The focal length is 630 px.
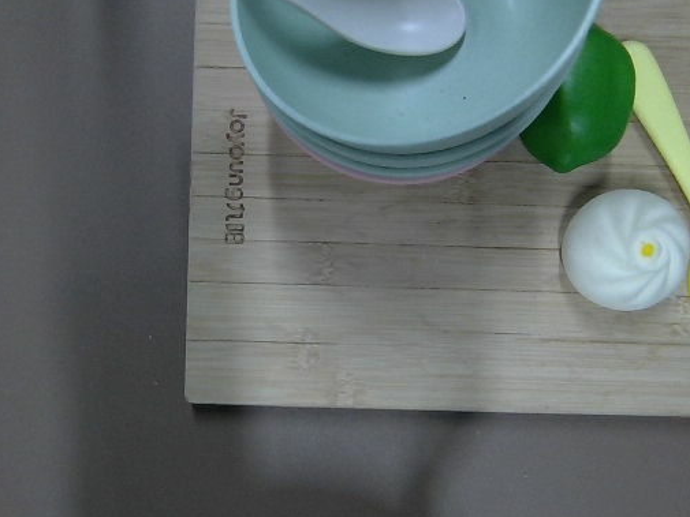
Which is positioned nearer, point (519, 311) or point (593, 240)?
point (593, 240)

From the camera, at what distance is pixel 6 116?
1.129 ft

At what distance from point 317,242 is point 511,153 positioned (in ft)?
0.368

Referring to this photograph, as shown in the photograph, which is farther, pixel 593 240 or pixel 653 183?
pixel 653 183

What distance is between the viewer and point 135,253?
34.2 centimetres

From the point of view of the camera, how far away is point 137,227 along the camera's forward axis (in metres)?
0.342

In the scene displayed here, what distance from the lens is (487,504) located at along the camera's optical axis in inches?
13.26

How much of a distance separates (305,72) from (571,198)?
0.519 ft

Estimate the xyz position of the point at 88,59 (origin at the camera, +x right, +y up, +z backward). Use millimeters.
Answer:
(-140, 108, -345)

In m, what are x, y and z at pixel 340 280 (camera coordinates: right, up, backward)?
(-0.002, -0.012, -0.332)

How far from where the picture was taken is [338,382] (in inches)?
13.03

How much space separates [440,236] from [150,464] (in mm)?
198

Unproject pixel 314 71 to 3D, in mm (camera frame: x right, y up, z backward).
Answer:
(-13, 80, -270)

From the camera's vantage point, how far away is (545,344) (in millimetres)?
331

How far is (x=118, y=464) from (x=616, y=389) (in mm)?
269

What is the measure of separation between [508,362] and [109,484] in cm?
22.4

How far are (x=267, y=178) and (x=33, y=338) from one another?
154mm

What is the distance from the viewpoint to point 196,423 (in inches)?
13.36

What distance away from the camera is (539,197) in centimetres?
33.3

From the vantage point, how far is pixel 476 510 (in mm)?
337
